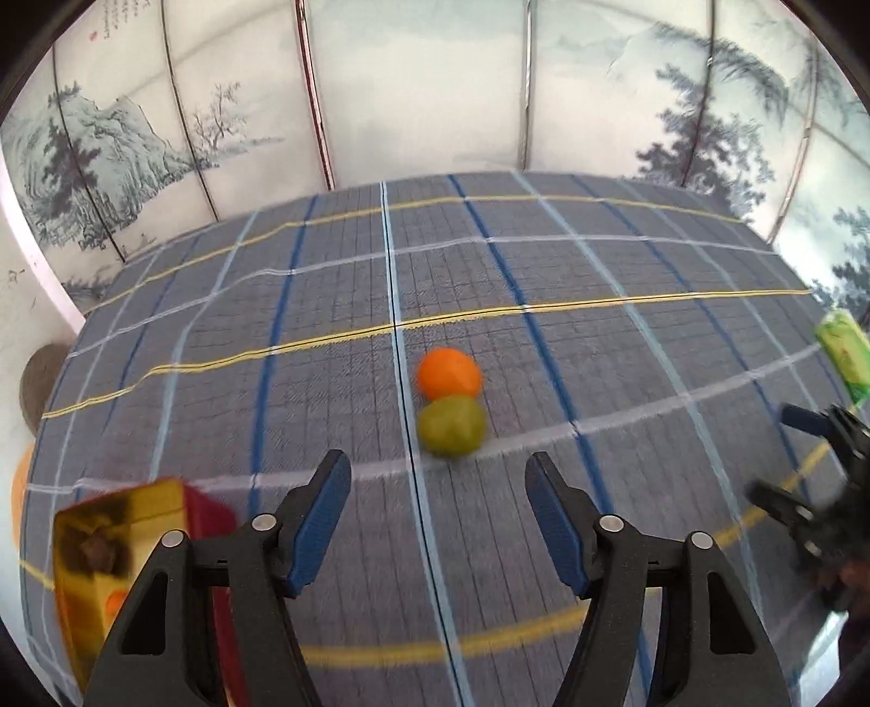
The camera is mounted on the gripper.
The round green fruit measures 0.036 m across.
